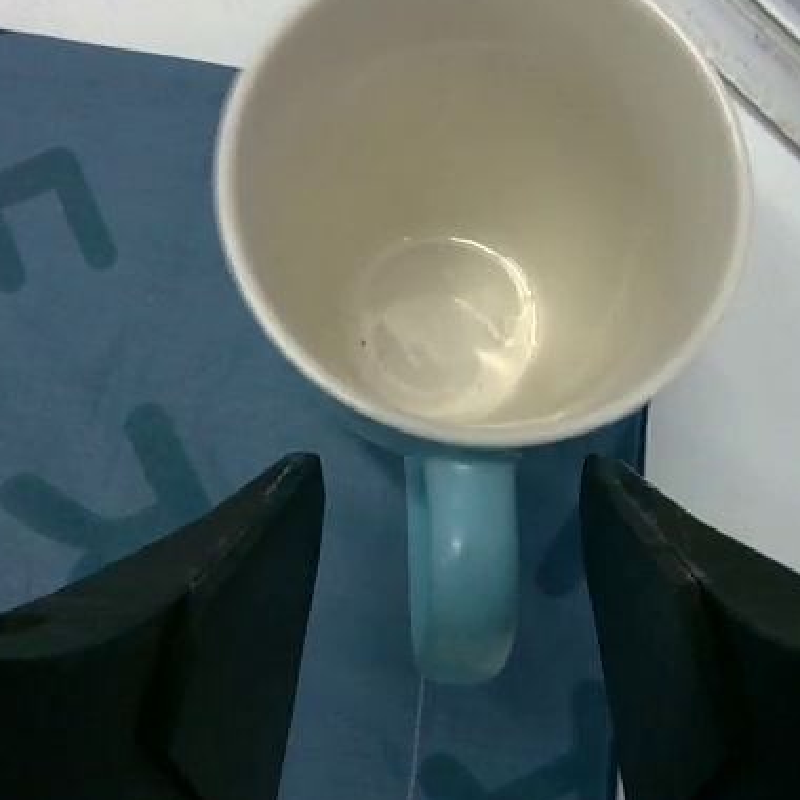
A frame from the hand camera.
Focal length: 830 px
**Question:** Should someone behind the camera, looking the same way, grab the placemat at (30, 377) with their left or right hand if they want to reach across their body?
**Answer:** Right.

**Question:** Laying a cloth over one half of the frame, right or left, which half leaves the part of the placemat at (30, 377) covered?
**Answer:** Left.

